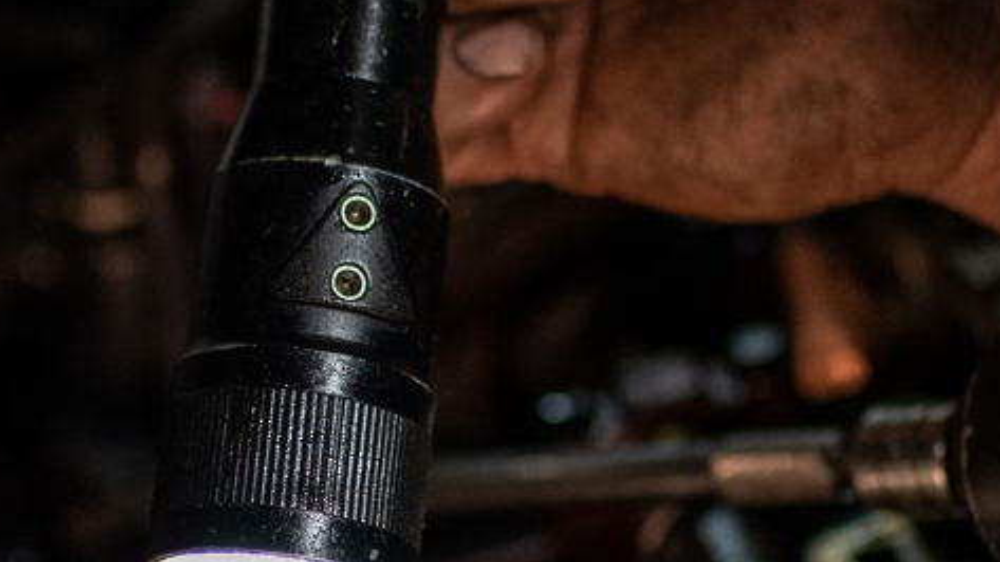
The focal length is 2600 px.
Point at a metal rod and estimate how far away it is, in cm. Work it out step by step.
Pixel: (647, 474)
Endpoints: (428, 486), (842, 465)
Size in pixels = √((842 - 428)² + (486 - 465)²) = 415 px
Actual size ≈ 7.2 cm
Depth = focal length · actual size / size in pixels = 2600 · 7.2 / 415 = 45.1 cm
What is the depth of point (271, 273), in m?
0.36
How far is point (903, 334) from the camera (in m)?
0.49
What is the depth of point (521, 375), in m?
0.55
